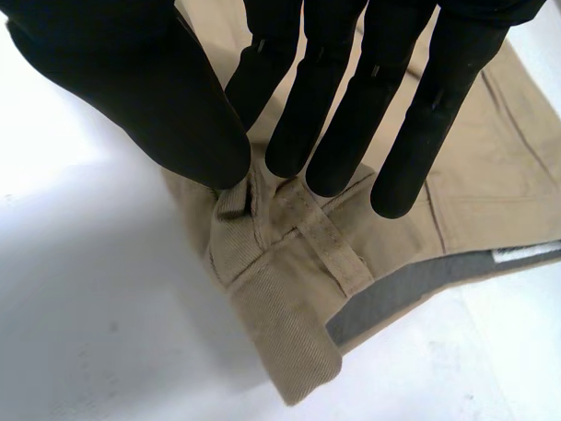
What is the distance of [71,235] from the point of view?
16.8 centimetres

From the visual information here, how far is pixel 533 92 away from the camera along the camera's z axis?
410 millimetres

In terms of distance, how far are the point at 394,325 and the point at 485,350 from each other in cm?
8.6

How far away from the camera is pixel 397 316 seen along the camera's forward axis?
0.234m

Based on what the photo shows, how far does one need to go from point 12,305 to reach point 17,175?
0.059 meters

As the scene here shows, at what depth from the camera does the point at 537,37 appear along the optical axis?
1.680 feet

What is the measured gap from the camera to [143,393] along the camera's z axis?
0.162 meters

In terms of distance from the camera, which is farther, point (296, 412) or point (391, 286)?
point (391, 286)

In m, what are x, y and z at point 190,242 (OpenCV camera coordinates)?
(-0.045, 0.016, 0.182)

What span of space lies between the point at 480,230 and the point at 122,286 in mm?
268

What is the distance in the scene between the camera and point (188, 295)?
0.600 ft

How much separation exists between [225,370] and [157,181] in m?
0.102

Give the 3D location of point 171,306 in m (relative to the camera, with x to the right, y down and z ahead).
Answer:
(-0.053, 0.047, 0.178)

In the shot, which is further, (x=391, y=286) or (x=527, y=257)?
(x=527, y=257)

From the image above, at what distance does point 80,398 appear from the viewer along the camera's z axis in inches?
6.01

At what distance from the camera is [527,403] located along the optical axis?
26.4 cm

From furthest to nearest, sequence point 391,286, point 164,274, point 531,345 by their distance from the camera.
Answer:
point 531,345, point 391,286, point 164,274

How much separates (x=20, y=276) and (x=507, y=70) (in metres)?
0.476

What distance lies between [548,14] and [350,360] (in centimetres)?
67.1

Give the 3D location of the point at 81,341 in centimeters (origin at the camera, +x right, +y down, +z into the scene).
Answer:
(-8.7, 5.7, 15.8)

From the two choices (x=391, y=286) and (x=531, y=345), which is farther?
(x=531, y=345)

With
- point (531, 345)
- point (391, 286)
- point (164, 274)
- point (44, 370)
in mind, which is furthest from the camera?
point (531, 345)

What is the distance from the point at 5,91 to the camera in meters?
0.174
